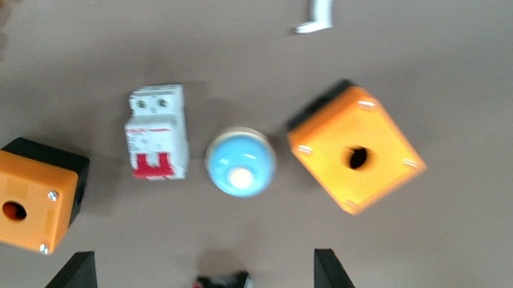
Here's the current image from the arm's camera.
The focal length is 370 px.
* **the breaker at pixel x=155, y=130 in-plane TCP correction (cm; positive means right and down):** [-4.6, -3.8]
* **the breaker at pixel x=155, y=130 offset from fingertips along pointing direction (cm):** 13.4
